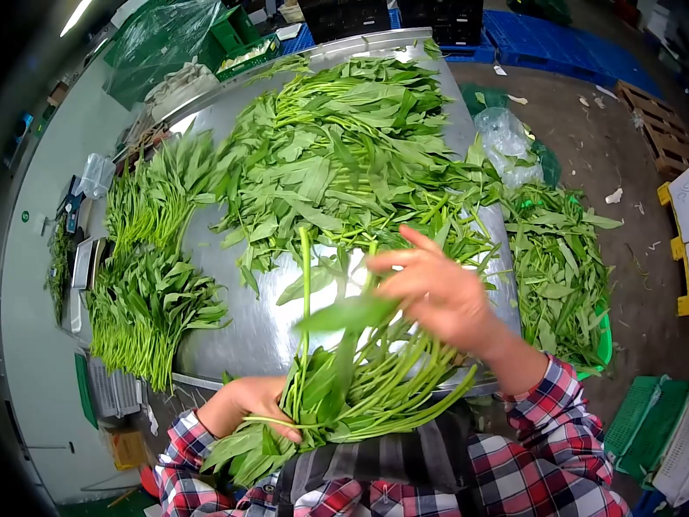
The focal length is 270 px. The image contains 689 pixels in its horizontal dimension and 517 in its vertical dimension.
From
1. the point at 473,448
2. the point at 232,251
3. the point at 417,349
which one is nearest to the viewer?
the point at 473,448

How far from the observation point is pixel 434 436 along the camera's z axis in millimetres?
225

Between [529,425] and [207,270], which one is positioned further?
[207,270]

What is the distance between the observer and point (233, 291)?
60.8 cm

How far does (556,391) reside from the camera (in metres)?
0.188

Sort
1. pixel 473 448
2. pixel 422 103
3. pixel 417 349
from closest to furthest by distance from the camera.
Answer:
pixel 473 448 < pixel 417 349 < pixel 422 103

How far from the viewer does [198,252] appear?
2.225ft

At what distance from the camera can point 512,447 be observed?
159 mm

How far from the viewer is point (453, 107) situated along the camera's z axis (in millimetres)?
569

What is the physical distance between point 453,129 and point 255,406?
0.666m

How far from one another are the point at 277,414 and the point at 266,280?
0.378 metres

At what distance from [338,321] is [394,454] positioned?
0.504ft

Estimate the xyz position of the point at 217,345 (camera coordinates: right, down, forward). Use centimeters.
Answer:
(-32.2, 21.3, 58.5)

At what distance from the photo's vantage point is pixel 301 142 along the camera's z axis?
0.549 m

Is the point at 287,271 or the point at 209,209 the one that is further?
the point at 209,209

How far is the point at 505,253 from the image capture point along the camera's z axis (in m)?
0.453

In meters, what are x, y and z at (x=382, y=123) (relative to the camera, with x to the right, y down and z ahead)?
(0.078, -0.297, 0.524)

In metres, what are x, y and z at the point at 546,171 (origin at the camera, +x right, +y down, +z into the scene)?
(0.780, -0.347, 0.772)

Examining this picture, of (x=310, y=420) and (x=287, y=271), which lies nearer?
(x=310, y=420)

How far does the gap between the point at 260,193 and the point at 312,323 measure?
1.580 feet

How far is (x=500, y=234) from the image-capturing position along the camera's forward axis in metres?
0.463

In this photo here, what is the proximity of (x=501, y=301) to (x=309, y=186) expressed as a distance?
0.443 m

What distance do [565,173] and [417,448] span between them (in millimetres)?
1818
